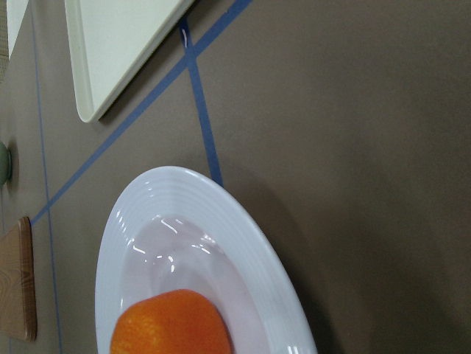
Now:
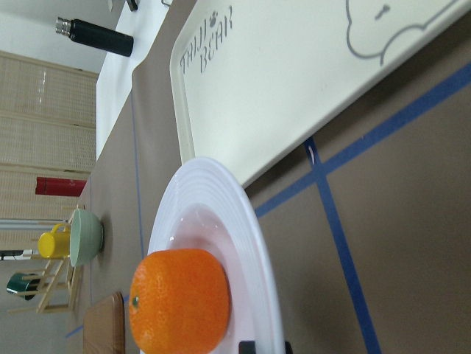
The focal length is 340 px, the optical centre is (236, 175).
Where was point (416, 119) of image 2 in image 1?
out of view
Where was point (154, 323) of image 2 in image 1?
out of view
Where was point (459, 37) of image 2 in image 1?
out of view
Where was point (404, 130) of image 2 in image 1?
out of view
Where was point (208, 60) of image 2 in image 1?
out of view
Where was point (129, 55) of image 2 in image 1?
out of view
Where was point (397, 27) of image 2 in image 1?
out of view
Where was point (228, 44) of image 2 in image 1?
out of view
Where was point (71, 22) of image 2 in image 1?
out of view
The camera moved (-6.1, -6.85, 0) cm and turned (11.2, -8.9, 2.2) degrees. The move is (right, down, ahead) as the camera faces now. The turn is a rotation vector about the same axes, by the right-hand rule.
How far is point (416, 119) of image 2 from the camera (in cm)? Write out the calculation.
Match in image 1: out of view, so can't triangulate
Depth by eye: about 20.5 cm
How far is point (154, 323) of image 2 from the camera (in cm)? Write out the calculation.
Match in image 1: out of view, so can't triangulate
Depth by eye: about 17.9 cm
